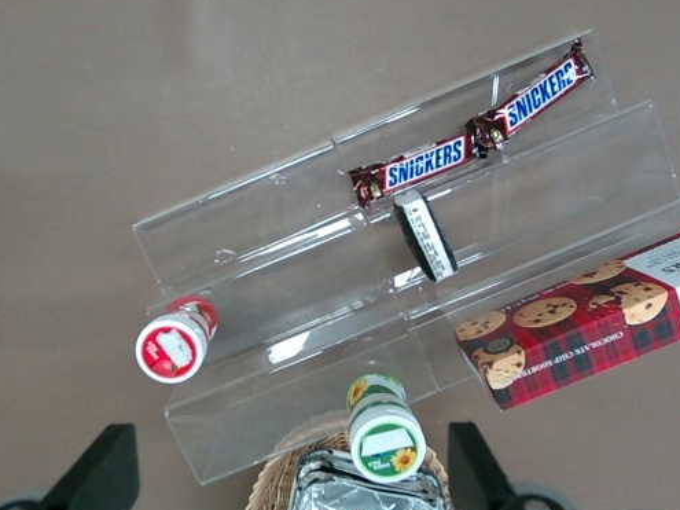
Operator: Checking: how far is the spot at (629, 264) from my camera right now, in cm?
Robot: 41.0 cm
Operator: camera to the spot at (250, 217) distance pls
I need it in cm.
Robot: 57.1 cm
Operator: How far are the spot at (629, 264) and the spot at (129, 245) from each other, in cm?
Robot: 46.8 cm
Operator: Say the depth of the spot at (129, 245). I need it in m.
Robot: 0.575 m
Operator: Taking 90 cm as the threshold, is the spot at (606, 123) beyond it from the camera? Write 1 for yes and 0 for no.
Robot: 0
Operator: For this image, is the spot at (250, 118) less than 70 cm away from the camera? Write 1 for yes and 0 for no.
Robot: 1
